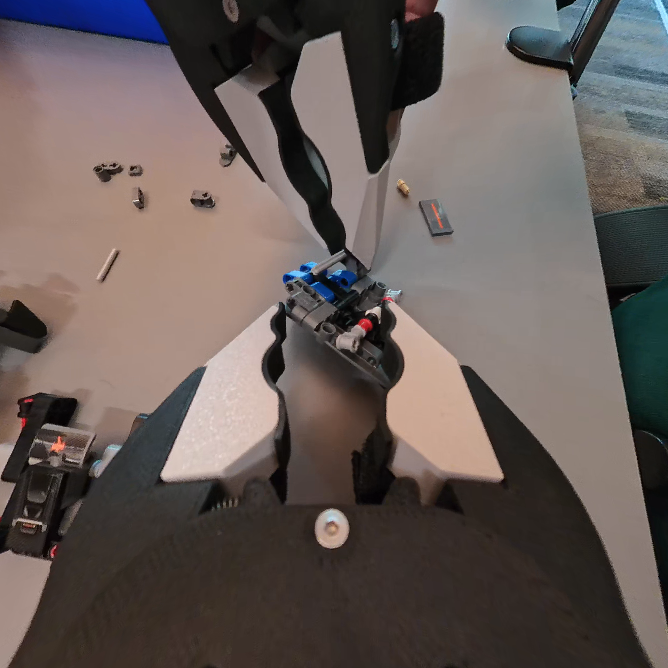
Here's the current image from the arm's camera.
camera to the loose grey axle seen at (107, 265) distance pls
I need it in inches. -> 7 inches
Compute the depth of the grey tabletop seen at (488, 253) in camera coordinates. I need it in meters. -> 0.20 meters
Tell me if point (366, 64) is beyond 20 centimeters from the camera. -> no
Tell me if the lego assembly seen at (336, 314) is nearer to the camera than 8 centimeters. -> no
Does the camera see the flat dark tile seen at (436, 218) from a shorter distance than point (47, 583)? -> no
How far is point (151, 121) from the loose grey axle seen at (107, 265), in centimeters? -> 14 centimeters
